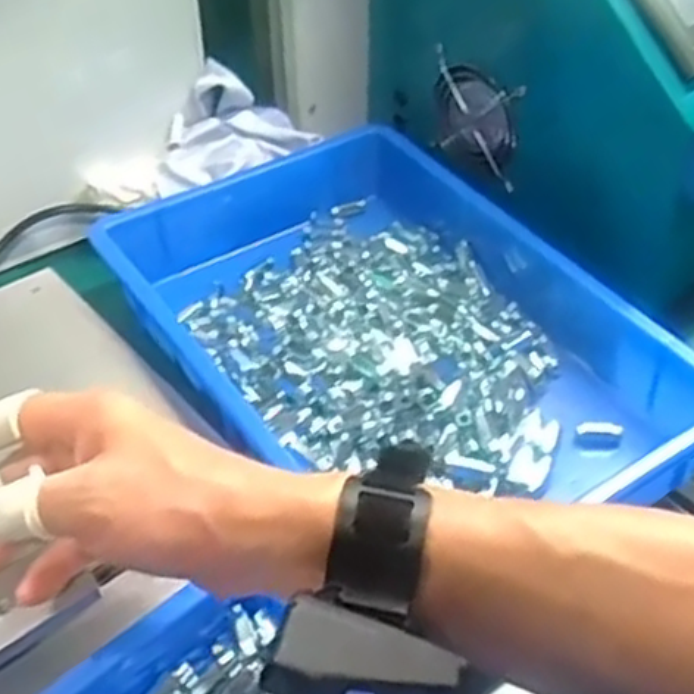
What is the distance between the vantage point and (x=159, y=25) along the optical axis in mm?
667

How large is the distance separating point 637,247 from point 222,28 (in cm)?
38.0

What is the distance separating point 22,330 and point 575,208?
0.376 meters

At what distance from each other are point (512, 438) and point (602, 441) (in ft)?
0.201

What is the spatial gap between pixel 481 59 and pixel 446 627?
41.4cm

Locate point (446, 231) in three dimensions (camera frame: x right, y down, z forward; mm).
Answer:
(74, -86, 704)

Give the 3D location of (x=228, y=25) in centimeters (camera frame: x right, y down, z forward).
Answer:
(-9.6, -26.1, 75.8)

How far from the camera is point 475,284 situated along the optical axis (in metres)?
0.638

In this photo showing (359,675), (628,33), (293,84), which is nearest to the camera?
(359,675)

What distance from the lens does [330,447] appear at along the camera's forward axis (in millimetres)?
544

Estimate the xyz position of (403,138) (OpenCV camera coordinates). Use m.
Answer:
(0.043, -0.158, 0.710)

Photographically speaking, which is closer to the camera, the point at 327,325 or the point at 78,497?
the point at 78,497

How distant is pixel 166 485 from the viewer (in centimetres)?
37.4

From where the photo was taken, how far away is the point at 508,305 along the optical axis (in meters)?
0.647

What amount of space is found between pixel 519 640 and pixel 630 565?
52mm

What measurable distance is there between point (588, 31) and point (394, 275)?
20.6 cm

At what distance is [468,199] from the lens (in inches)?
25.72

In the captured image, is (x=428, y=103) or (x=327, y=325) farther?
(x=428, y=103)

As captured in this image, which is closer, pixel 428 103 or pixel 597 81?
pixel 597 81

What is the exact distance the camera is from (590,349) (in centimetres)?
59.7

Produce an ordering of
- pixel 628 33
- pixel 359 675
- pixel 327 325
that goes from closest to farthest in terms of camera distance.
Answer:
pixel 359 675, pixel 628 33, pixel 327 325

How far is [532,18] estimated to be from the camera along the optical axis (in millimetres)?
588

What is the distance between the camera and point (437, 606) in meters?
0.375
